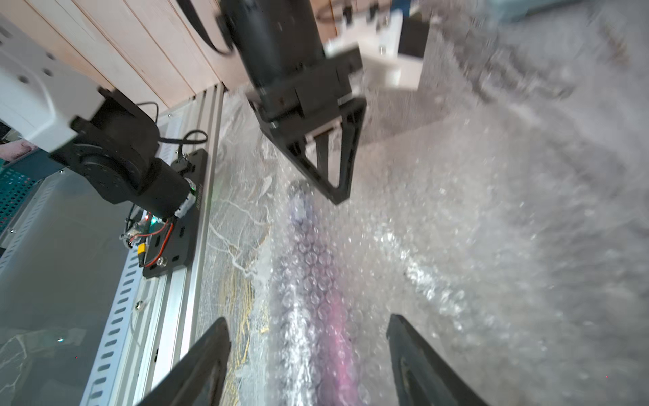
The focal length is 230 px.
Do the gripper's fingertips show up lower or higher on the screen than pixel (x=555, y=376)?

In the picture, the gripper's fingertips appear higher than pixel (x=555, y=376).

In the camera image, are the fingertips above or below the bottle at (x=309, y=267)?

In the camera image, the fingertips are below the bottle at (x=309, y=267).

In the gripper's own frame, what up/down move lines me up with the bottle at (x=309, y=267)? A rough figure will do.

It's 7 centimeters down.

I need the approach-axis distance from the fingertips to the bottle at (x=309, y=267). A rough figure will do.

11 centimeters along the approach axis.

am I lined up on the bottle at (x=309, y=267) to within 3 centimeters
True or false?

False

